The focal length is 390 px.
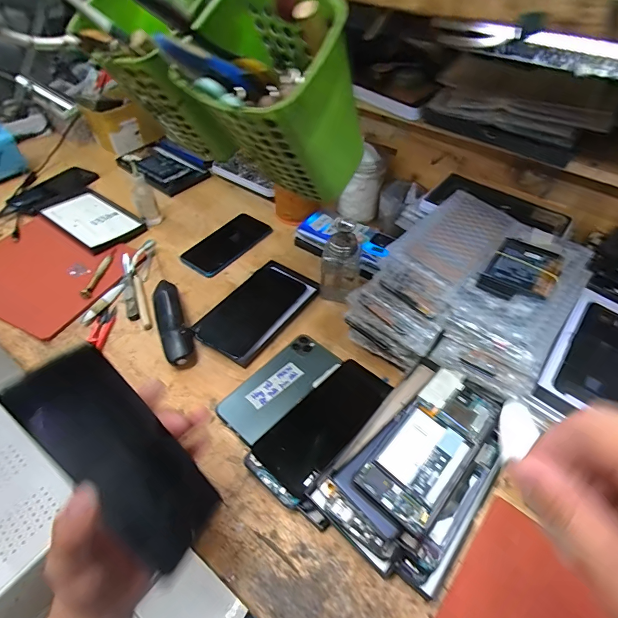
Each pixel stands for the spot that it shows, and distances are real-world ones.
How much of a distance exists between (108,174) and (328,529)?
2.486 ft

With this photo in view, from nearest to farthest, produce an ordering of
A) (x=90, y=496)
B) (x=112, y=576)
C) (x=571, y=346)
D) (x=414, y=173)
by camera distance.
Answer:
(x=90, y=496)
(x=112, y=576)
(x=571, y=346)
(x=414, y=173)

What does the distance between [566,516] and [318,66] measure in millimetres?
250

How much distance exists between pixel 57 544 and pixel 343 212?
1.886 feet

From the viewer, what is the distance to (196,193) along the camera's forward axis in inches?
28.92

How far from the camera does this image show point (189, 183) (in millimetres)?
761

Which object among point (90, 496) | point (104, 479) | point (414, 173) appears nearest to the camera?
point (90, 496)

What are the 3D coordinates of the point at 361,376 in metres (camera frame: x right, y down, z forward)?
(0.065, 0.083, 0.481)

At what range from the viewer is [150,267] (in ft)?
1.993

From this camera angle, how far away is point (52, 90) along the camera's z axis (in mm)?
728

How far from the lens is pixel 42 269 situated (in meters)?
1.052

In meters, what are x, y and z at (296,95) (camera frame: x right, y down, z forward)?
(-0.006, -0.113, 0.208)

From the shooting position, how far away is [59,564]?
9.25 inches

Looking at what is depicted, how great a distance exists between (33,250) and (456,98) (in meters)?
0.983

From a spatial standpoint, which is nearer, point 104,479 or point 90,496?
point 90,496

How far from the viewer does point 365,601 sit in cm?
34.3

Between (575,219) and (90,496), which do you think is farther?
(575,219)

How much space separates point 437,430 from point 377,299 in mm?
151

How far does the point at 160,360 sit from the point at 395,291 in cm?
31.2

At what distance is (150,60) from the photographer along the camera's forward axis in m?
0.244

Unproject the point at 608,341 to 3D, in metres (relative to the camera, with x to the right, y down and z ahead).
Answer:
(0.321, 0.035, 0.422)

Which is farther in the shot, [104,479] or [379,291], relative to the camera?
[104,479]

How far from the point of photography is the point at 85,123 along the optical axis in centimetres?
77.4
